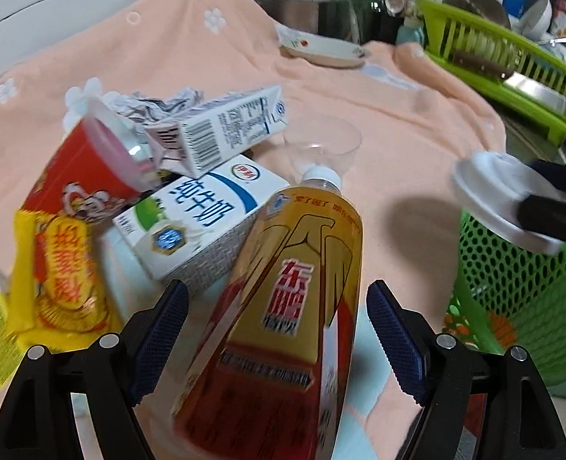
the spot at pixel (252, 191) camera distance = 7.2 in
the spot at pixel (117, 188) camera distance = 6.3 in
the spot at pixel (350, 173) camera distance = 10.1 in
the spot at pixel (441, 343) camera distance = 2.8 in
the spot at pixel (228, 162) camera distance = 7.8 in
the spot at pixel (469, 5) camera distance = 13.1 in
the spot at pixel (246, 63) camera distance = 15.8 in
point-to-point distance the spot at pixel (441, 343)–the spot at pixel (350, 173) = 8.1 in
